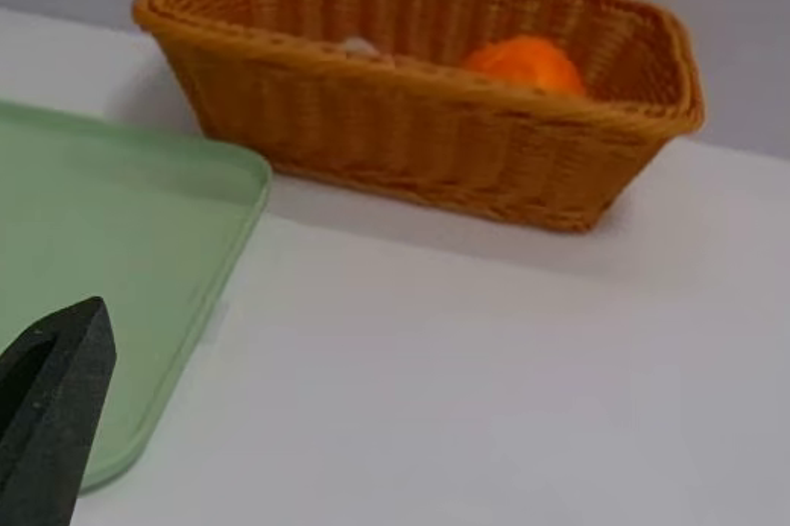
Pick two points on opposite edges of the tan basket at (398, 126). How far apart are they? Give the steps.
Actual size ≈ 26.5 cm
Edges: (138, 23), (685, 132)
Size in the image = √((685 − 138)² + (132 − 23)²) = 558 px
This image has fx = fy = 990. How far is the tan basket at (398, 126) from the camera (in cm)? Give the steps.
Distance from the camera = focal length × actual size ÷ size in the image = 990 × 26.5 ÷ 558 = 47.0 cm
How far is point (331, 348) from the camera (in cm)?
43.4
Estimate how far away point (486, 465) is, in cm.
39.2
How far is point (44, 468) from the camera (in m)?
0.096
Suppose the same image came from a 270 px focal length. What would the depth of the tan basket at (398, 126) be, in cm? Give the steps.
Distance from the camera = focal length × actual size ÷ size in the image = 270 × 26.5 ÷ 558 = 12.8 cm
